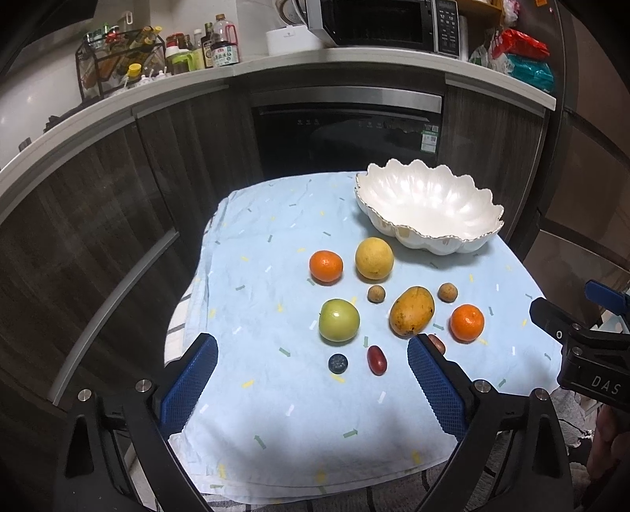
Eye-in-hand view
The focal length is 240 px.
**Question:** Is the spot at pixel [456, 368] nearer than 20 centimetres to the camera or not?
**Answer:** Yes.

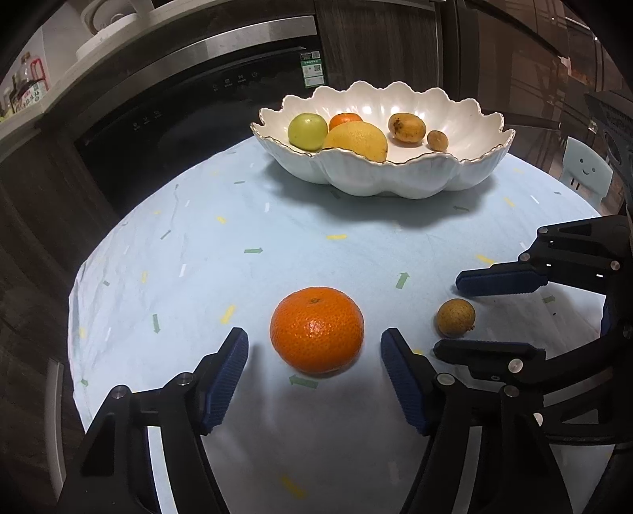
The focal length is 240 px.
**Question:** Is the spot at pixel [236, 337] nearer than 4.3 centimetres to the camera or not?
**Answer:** No.

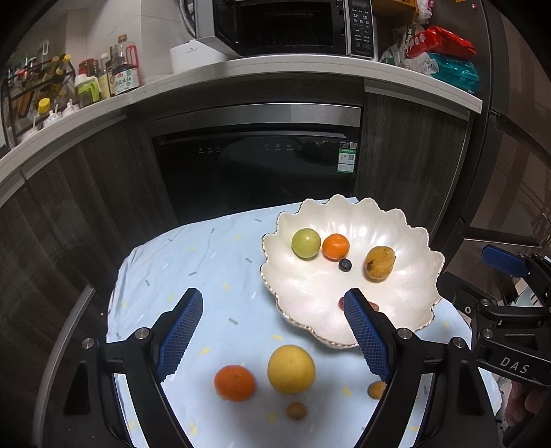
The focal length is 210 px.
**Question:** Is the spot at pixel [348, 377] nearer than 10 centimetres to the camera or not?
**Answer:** No.

